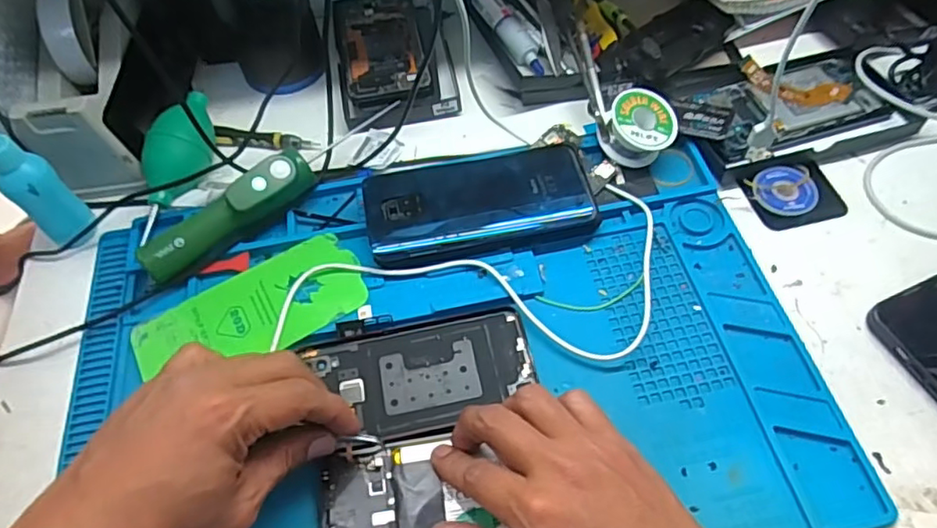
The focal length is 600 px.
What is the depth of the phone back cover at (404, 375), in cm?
39.4
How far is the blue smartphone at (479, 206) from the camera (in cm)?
44.7
